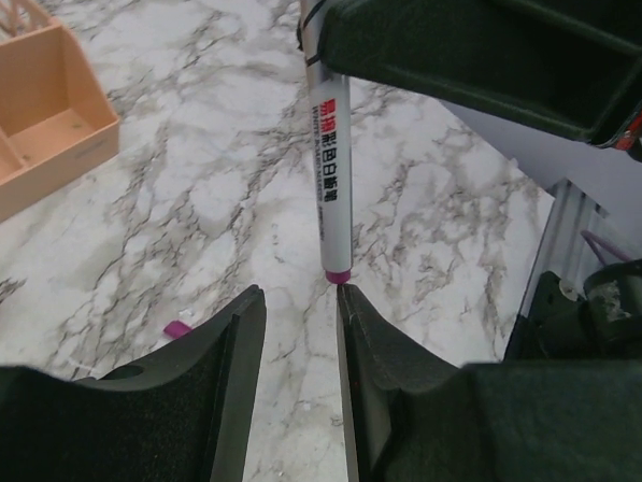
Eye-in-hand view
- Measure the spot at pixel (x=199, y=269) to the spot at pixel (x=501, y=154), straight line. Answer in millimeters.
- 536 mm
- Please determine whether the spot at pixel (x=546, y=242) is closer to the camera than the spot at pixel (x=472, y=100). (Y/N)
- N
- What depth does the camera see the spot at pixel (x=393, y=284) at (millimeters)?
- 434 mm
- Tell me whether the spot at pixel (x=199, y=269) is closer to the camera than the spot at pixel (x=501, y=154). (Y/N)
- Y
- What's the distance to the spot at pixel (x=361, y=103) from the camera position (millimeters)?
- 558 mm
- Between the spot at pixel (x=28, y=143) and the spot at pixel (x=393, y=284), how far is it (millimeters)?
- 353 mm
